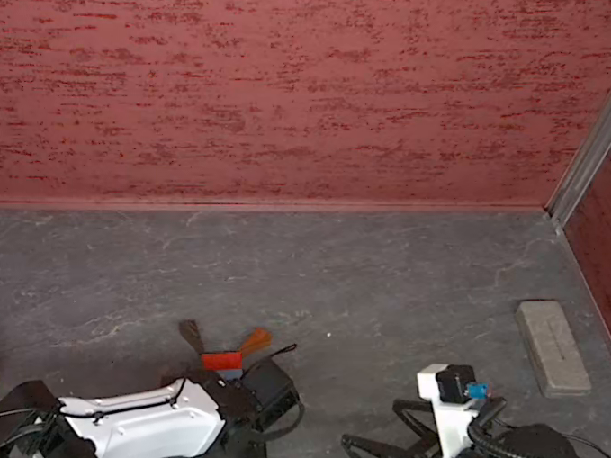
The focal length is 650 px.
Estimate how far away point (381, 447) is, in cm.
65.8
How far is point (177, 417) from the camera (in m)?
0.60
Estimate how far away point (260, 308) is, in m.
1.09
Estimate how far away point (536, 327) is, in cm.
103.0
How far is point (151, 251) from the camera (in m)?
1.17
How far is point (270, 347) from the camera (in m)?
1.04
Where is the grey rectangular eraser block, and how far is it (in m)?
(543, 322), 1.037 m
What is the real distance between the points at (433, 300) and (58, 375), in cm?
63.0
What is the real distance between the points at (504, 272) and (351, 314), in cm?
29.4
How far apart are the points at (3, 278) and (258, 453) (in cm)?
57.1
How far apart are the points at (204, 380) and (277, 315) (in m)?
0.43
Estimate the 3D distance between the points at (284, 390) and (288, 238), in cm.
48.9
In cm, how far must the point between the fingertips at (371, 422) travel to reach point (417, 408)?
5.6
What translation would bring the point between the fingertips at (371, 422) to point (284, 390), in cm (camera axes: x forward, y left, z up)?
1.4, 9.6, 3.3
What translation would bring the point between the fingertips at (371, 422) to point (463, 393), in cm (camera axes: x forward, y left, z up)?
-11.6, -6.1, 5.5
